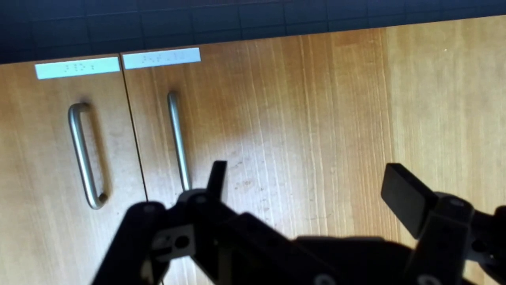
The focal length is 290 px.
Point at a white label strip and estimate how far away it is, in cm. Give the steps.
Position in the image: (185, 56)
Edges: (123, 62), (200, 54)
Span in pixels = sqrt((200 - 123)**2 + (62 - 54)**2) = 77 px
Physical span ~ 7.7 cm
Depth = focal length * physical span / span in pixels = 290 * 7.7 / 77 = 29.0 cm
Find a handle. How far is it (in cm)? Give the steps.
Position in the image: (78, 108)
Edges: (77, 103), (97, 209)
Span in pixels = sqrt((97 - 77)**2 + (209 - 103)**2) = 108 px
Physical span ~ 10.2 cm
Depth = focal length * physical span / span in pixels = 290 * 10.2 / 108 = 27.4 cm
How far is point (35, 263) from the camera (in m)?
0.295
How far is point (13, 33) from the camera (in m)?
0.540
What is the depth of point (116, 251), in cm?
8.6
